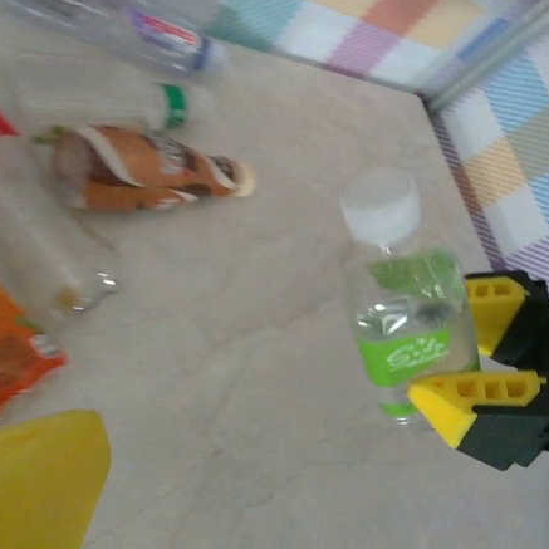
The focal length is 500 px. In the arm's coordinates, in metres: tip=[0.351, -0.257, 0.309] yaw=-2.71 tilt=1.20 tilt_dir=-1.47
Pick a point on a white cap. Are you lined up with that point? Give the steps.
White cap: at (380, 204)
Where the gripper would land if lowered straight down: (23, 545)
Offset right in the image ≈ 0.044 m
Offset up in the image ≈ 0.104 m
Image right, in the arm's axes = (cos(yaw), sin(yaw)) = (cos(-2.71), sin(-2.71)) = (-0.908, -0.418)
Image up, in the arm's axes = (-sin(yaw), cos(yaw)) = (0.418, -0.908)
Move = offset right × image right + offset up × image up = 0.044 × (-0.908, -0.418) + 0.104 × (0.418, -0.908) = (0.004, -0.113) m
New position = tip + move = (0.351, -0.257) + (0.004, -0.113) = (0.355, -0.370) m
Distance to move = √(0.004² + (-0.113)²) = 0.113 m
Lined up (within 0.02 m)? 0.113 ≥ 0.02, so no
